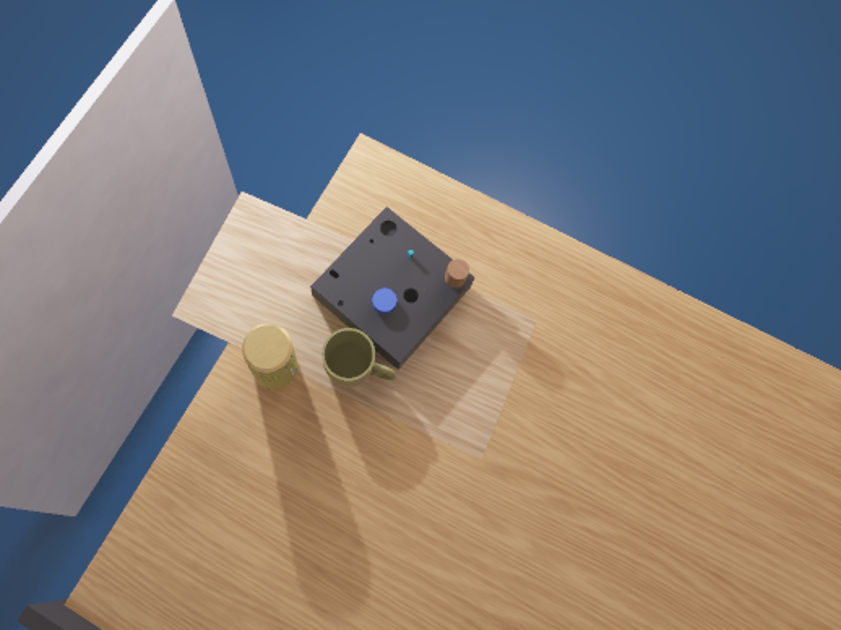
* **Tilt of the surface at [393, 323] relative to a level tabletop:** 0 deg
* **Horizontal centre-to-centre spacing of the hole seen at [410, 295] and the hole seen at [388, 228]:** 108 mm
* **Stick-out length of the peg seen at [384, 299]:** 16 mm
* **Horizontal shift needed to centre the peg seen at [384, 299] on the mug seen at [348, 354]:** 94 mm
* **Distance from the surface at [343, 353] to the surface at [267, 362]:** 155 mm
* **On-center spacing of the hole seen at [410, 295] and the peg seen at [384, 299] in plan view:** 40 mm
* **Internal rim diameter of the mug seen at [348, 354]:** 67 mm
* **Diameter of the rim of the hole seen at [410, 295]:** 22 mm
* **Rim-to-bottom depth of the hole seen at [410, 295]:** 20 mm
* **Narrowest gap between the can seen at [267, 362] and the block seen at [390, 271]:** 81 mm
